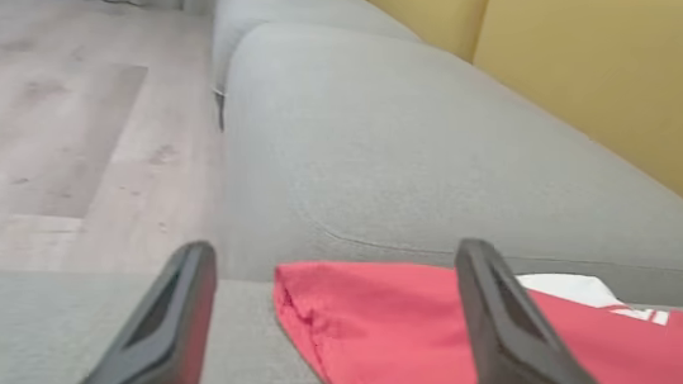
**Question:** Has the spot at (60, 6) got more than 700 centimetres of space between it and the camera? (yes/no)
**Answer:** no

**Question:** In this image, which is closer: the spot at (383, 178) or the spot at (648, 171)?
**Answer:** spot at (383, 178)

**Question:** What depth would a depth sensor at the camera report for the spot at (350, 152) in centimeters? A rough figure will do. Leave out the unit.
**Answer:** 69

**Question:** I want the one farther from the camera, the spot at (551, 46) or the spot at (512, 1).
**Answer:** spot at (512, 1)

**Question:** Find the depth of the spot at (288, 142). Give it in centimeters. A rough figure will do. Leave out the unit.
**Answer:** 74

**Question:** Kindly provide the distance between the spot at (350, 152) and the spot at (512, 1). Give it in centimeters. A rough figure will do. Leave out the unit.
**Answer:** 96

